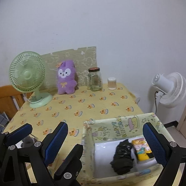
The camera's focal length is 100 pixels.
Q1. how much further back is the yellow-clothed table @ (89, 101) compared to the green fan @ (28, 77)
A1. 11.4 centimetres

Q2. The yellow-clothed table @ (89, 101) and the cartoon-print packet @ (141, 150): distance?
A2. 36.8 centimetres

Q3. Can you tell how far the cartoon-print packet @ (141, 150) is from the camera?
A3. 20.1 centimetres

